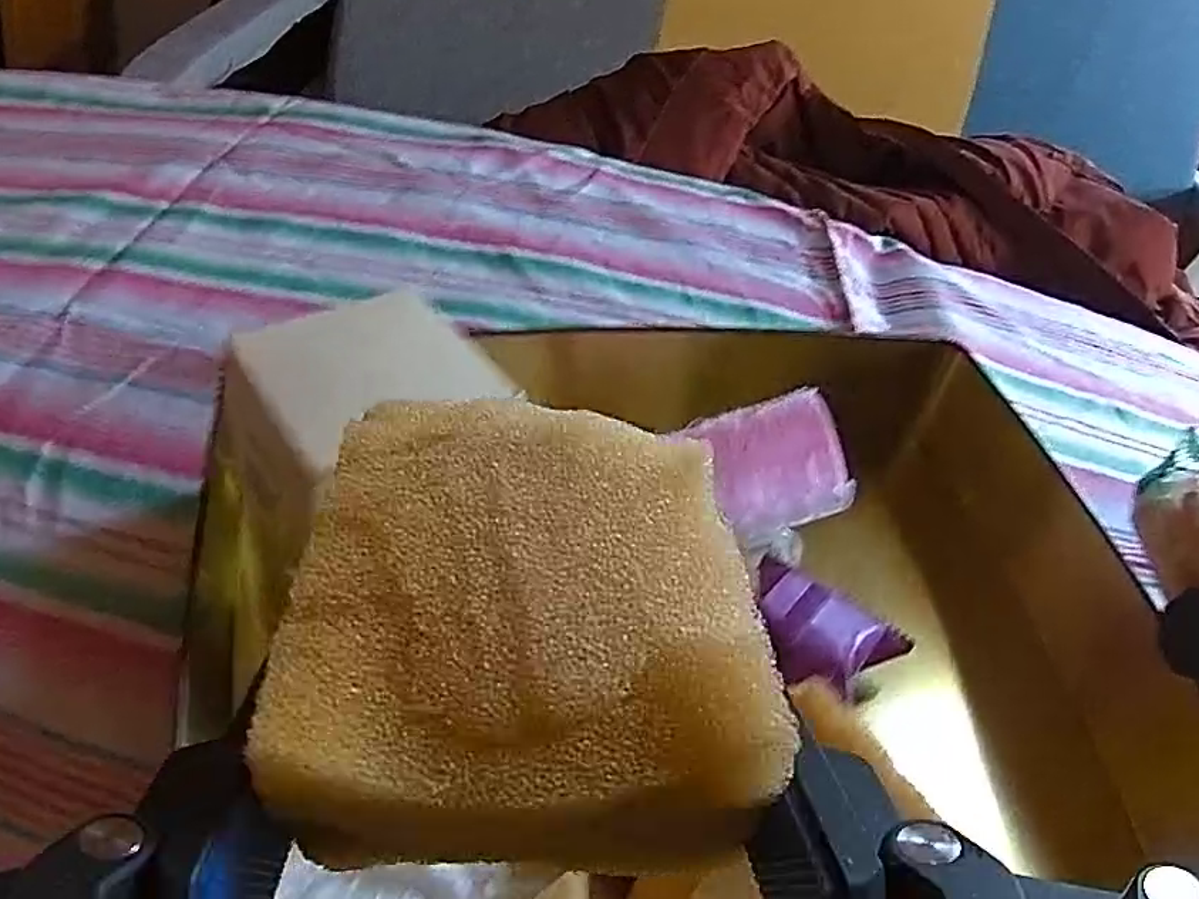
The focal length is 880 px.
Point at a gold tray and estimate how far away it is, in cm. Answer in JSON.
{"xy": [1037, 717], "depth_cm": 25.0}
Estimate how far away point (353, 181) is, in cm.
45.8
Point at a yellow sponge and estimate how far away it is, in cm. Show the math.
Pixel: (517, 659)
Edges: (282, 623), (768, 646)
Apparent size = √((768 − 282)² + (646 − 623)²) = 487 px
Actual size ≈ 5.4 cm
Depth = focal length × actual size ÷ apparent size = 880 × 5.4 ÷ 487 = 9.8 cm
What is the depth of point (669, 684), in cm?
8.8
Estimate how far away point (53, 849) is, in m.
0.07
